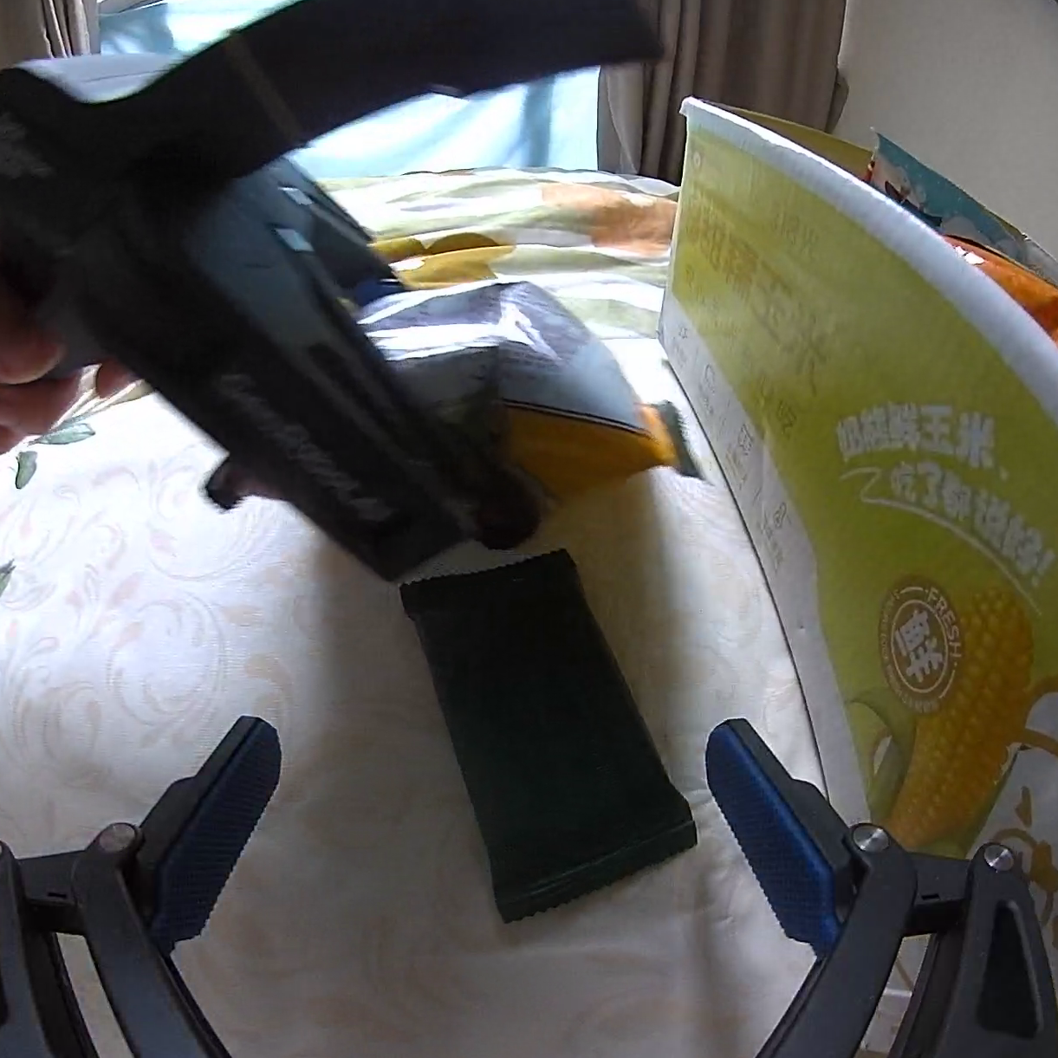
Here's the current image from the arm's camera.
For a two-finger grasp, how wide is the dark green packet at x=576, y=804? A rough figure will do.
5 centimetres.

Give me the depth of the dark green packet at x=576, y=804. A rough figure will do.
12 centimetres.

